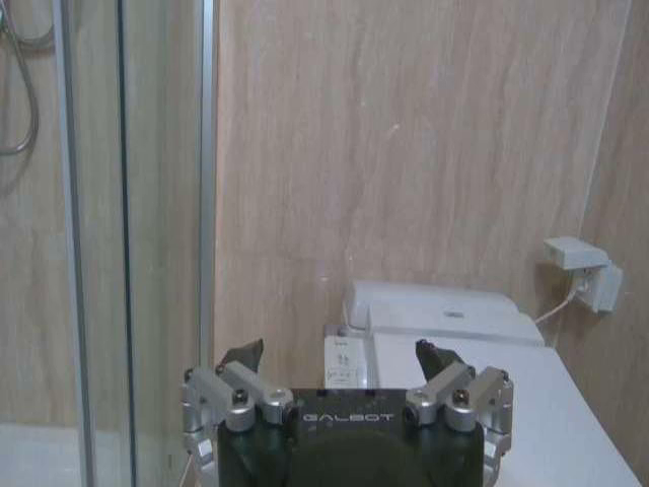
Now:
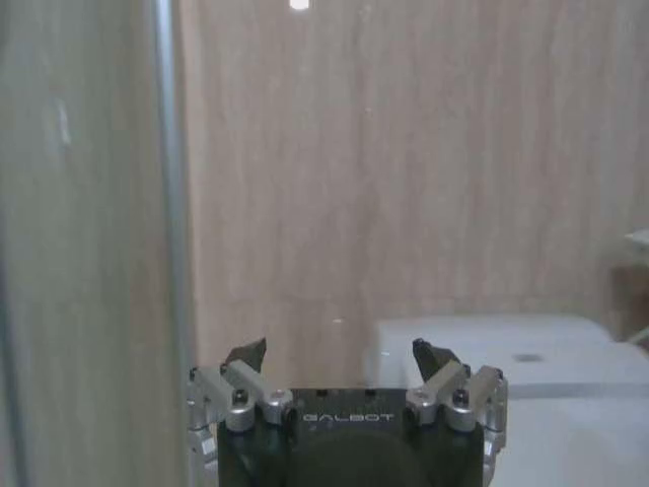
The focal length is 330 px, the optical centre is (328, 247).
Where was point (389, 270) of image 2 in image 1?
[367, 243]
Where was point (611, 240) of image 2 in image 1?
[538, 242]
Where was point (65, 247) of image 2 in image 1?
[144, 200]
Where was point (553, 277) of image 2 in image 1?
[492, 265]
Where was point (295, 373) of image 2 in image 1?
[289, 314]
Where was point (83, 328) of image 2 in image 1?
[150, 257]
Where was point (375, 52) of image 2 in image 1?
[369, 73]
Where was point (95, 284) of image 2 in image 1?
[157, 228]
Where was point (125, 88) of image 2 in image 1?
[177, 82]
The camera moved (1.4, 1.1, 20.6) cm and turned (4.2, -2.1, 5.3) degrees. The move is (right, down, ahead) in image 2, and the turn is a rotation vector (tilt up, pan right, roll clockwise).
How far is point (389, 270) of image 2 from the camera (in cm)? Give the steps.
Match in image 1: (367, 243)
Lens distortion: small
Corrected for the turn = (367, 243) rotated by (-4.2, 2.1, -5.3) degrees = (380, 263)
Shift in x = 380 - 389 = -9 px, too small to triangulate
Depth by eye ≈ 72.5 cm
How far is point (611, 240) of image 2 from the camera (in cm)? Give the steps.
Match in image 1: (538, 242)
Lens distortion: small
Corrected for the turn = (538, 242) rotated by (-4.2, 2.1, -5.3) degrees = (555, 246)
Shift in x = 555 - 611 = -56 px
Pixels from centre = 555 - 328 = 227 px
Depth = (focal length · move right - pixels from centre · move ahead) / shift = (330 · 1.4 - 227 · 20.6) / (-56) = (462 - 4676.2) / (-56) = -4214.2 / (-56) = 75.3 cm
